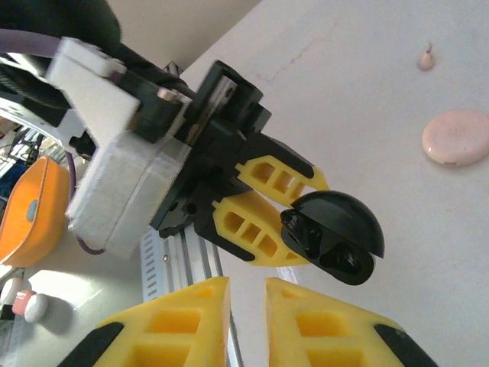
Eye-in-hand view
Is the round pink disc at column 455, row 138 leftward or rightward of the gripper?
right
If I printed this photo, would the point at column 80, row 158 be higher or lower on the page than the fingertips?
higher
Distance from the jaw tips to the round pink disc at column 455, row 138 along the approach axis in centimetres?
16.3 cm
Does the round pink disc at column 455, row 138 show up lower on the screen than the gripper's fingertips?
no
